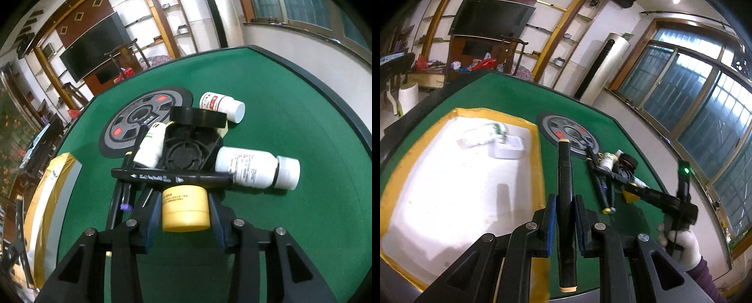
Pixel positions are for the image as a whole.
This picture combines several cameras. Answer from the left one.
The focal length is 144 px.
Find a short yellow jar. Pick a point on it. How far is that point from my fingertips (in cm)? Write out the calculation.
Where the fingertips would meet: pixel (186, 196), depth ≈ 12.9 cm
Short yellow jar: pixel (185, 209), depth ≈ 9.7 cm
Ahead = object depth - fingertip depth = 9.7 - 12.9 = -3.2 cm
Right of the fingertips ≈ -0.1 cm
Down from the fingertips ≈ 0.0 cm
Distance = √(ahead² + right² + down²) = √((-3.2)² + (-0.1)² + 0.0²) = 3.2 cm
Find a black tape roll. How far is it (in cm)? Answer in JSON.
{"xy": [198, 117], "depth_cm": 12.2}
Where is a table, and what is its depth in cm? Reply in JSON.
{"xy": [290, 98], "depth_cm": 18.9}
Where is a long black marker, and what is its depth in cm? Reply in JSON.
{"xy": [172, 179], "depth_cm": 12.1}
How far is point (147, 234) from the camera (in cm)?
7.2
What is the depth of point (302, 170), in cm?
11.8
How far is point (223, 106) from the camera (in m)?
0.172
